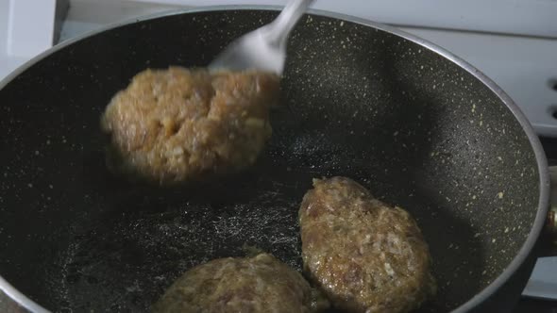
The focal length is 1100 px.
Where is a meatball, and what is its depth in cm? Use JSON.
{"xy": [190, 123], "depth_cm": 51.2}
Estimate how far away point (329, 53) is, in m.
0.62
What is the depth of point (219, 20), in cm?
60.5
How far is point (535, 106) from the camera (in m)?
0.64
